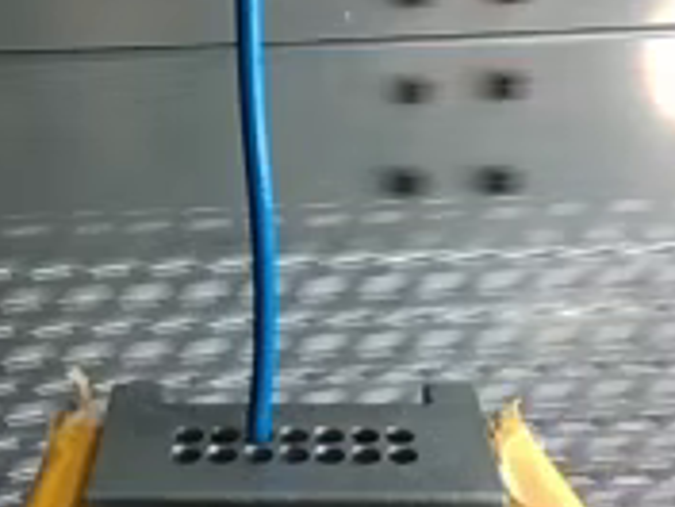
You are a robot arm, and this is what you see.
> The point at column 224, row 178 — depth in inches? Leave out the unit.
14.9
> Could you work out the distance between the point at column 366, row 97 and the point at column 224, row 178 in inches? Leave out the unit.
2.1
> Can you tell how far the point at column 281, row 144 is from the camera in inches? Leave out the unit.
14.8
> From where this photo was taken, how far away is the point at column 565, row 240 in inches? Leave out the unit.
15.3
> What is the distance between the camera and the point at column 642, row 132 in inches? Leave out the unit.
15.0
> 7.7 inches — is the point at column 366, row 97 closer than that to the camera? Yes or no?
No
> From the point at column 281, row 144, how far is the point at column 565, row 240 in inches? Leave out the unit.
3.9
